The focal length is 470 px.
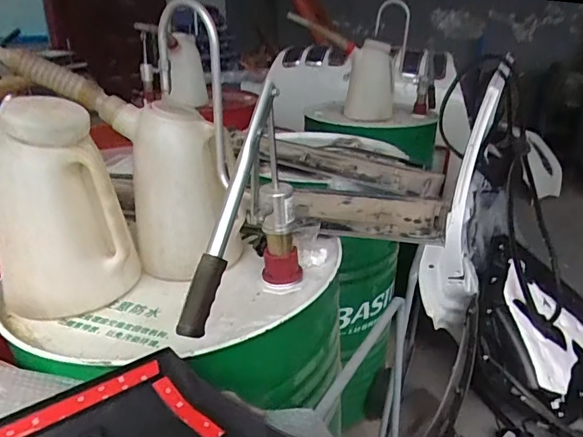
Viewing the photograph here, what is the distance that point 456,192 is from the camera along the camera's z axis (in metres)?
1.478

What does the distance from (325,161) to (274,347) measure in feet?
2.369

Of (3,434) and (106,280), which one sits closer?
(3,434)

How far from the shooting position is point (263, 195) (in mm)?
712

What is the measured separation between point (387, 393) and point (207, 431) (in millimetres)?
1267

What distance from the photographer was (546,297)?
191.3cm

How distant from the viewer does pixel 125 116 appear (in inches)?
31.05

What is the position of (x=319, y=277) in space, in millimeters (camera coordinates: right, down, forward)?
(47, 98, 780)

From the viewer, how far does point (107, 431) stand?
1.659ft

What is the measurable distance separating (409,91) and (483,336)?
1.330 metres

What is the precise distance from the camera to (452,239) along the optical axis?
4.924 ft

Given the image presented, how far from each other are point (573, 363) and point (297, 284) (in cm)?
156.8

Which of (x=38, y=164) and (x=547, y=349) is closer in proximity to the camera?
(x=38, y=164)

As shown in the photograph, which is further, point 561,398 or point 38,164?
point 561,398

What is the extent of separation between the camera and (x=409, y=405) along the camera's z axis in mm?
1670

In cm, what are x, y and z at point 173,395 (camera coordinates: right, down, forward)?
(-13.1, 19.8, 54.1)

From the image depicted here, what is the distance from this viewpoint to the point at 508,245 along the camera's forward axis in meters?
1.941

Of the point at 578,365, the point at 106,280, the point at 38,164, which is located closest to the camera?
the point at 38,164

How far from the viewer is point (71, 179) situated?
69.4cm

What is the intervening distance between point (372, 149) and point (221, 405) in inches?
43.45

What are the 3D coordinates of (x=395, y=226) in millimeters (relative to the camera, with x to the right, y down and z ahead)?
(199, 16, 892)

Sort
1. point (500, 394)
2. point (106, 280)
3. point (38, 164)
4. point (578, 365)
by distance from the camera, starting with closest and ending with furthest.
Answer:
point (38, 164) → point (106, 280) → point (500, 394) → point (578, 365)

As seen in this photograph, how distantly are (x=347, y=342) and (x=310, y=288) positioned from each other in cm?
73.7
